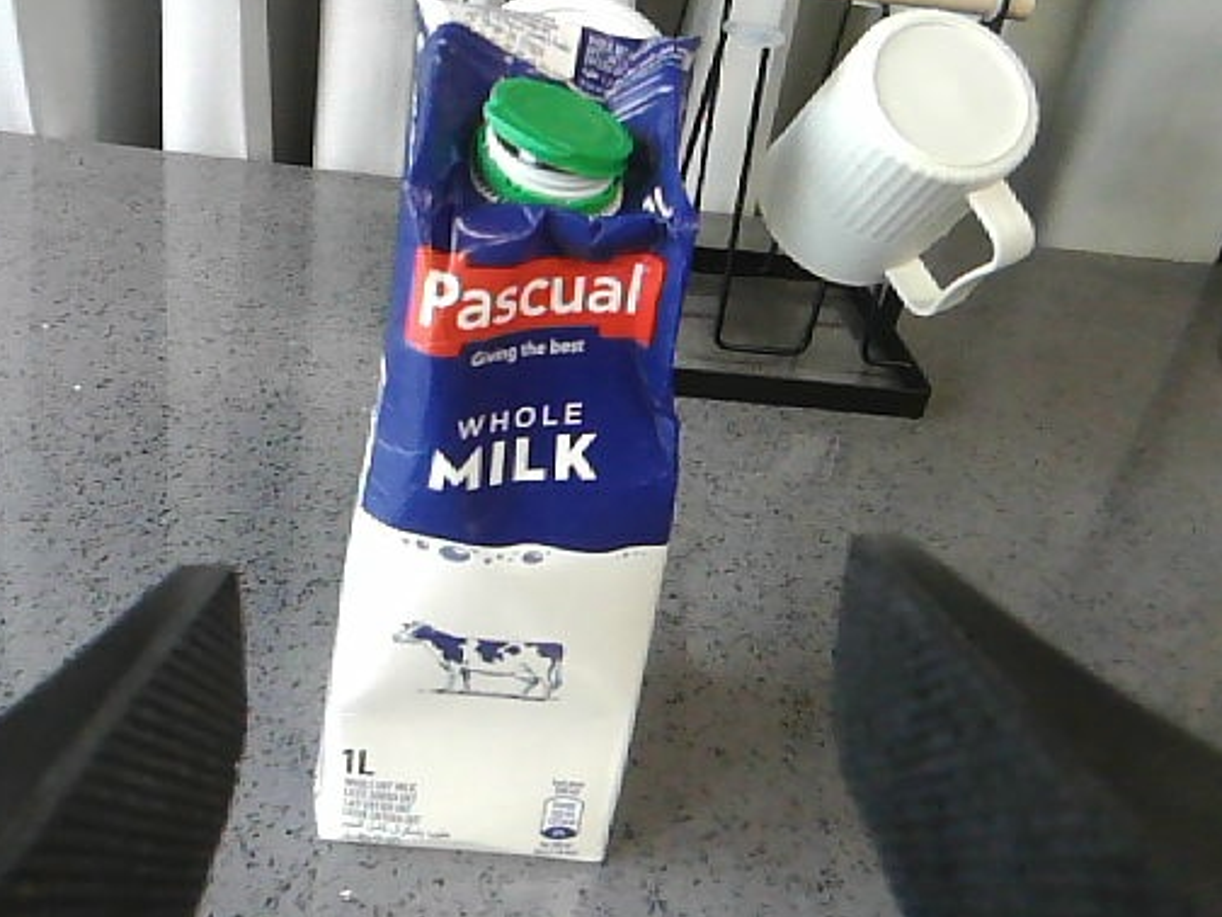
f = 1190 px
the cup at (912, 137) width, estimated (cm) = 9.8
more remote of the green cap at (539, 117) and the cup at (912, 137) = cup
